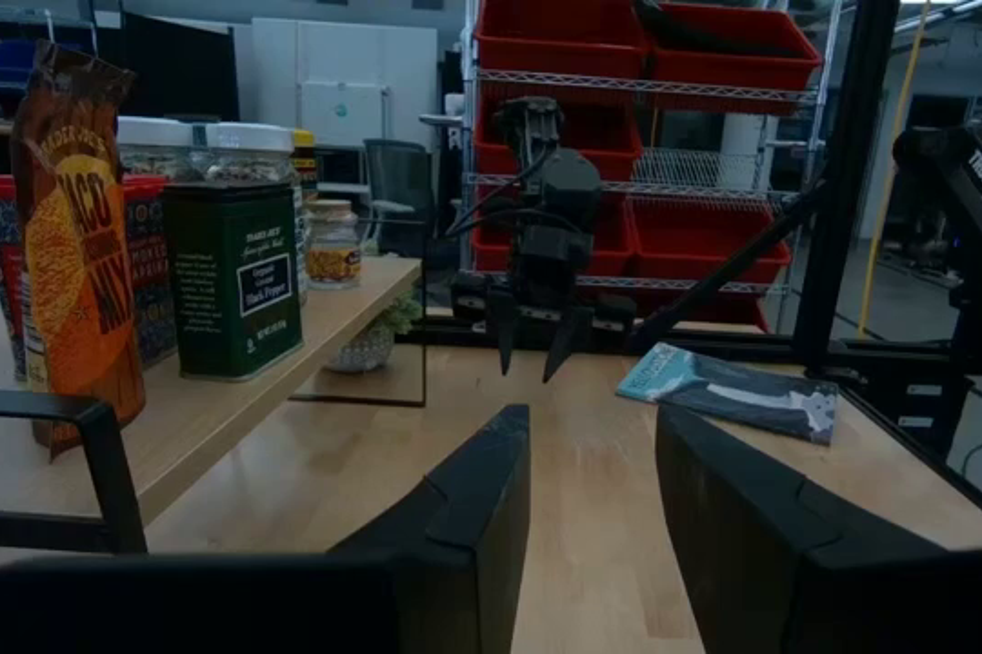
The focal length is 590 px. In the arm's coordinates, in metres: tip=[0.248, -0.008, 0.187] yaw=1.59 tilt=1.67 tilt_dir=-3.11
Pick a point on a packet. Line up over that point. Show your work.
Packet: pixel (82, 362)
Where the gripper would land: below the picture
Offset right in the picture ≈ -0.161 m
Offset up in the picture ≈ 0.079 m
Picture right, in the arm's axes = (cos(yaw), sin(yaw)) = (cos(1.59), sin(1.59)) = (-0.019, 1.000)
Picture up, in the arm's axes = (-sin(yaw), cos(yaw)) = (-1.000, -0.019)
Move = offset right × picture right + offset up × picture up = -0.161 × (-0.019, 1.000) + 0.079 × (-1.000, -0.019) = (-0.076, -0.163) m
Goal = tip + move = (0.248, -0.008) + (-0.076, -0.163) = (0.172, -0.171) m
Distance to move = √((-0.076)² + (-0.163)²) = 0.180 m
Lined up already (within 0.02 m)? 0.180 ≥ 0.02, so no
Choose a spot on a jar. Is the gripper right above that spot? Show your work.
Jar: pixel (333, 247)
Where the gripper would land: below the picture
Offset right in the picture ≈ -0.158 m
Offset up in the picture ≈ 0.303 m
Picture right, in the arm's axes = (cos(yaw), sin(yaw)) = (cos(1.59), sin(1.59)) = (-0.019, 1.000)
Picture up, in the arm's axes = (-sin(yaw), cos(yaw)) = (-1.000, -0.019)
Move = offset right × picture right + offset up × picture up = -0.158 × (-0.019, 1.000) + 0.303 × (-1.000, -0.019) = (-0.300, -0.164) m
Goal = tip + move = (0.248, -0.008) + (-0.300, -0.164) = (-0.052, -0.172) m
Distance to move = √((-0.300)² + (-0.164)²) = 0.342 m
Lined up (within 0.02 m)? 0.342 ≥ 0.02, so no
